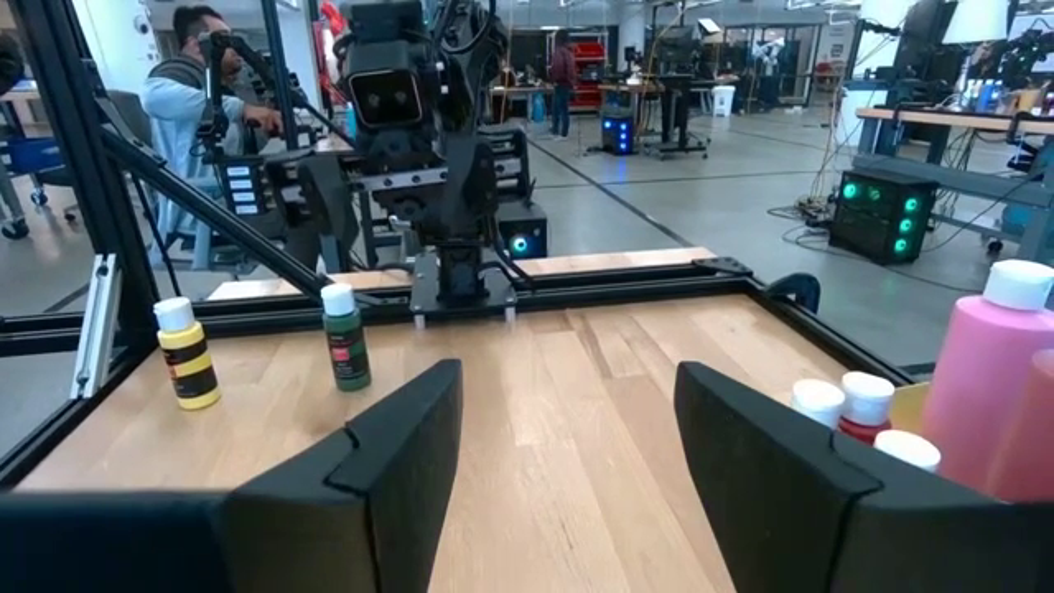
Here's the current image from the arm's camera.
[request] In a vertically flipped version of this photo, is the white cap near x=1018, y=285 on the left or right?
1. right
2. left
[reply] 1
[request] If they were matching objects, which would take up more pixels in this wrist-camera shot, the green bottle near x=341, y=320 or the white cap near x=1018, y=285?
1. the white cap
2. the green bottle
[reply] 1
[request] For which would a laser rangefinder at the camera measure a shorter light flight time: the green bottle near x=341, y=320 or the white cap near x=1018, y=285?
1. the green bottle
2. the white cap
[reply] 2
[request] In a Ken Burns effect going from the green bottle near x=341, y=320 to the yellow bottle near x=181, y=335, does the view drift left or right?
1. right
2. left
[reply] 2
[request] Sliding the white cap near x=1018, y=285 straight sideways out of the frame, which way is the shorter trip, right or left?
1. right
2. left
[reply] 1
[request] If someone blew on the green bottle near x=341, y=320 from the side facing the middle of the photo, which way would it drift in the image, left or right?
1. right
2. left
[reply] 2
